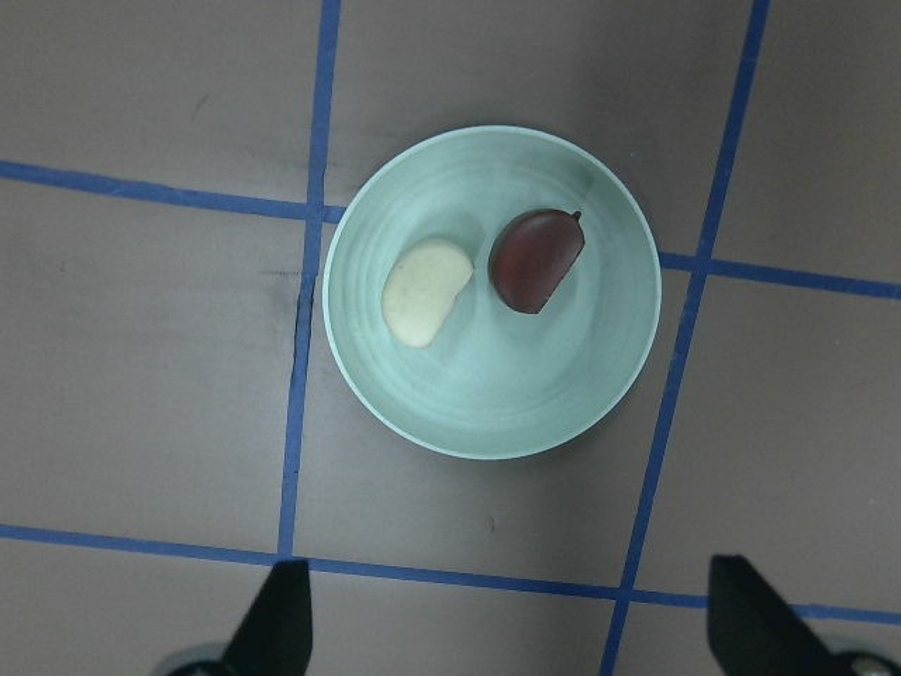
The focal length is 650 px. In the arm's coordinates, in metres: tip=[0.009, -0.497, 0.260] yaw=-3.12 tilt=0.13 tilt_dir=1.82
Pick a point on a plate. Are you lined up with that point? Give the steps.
Plate: pixel (508, 383)
Going straight down, the gripper lands at: (461, 337)
Offset right in the picture ~ 0.030 m
Offset up in the picture ~ -0.031 m
Picture right, in the arm's axes = (cos(yaw), sin(yaw)) = (cos(-3.12), sin(-3.12)) = (-1.000, -0.022)
Picture up, in the arm's axes = (-sin(yaw), cos(yaw)) = (0.022, -1.000)
Move = offset right * picture right + offset up * picture up = 0.030 * (-1.000, -0.022) + (-0.031) * (0.022, -1.000) = (-0.031, 0.030) m
Goal = tip + move = (0.009, -0.497) + (-0.031, 0.030) = (-0.022, -0.467) m
Length of the move = sqrt((-0.031)**2 + 0.030**2) = 0.043 m
Lined up (within 0.02 m)? 0.043 >= 0.02, so no
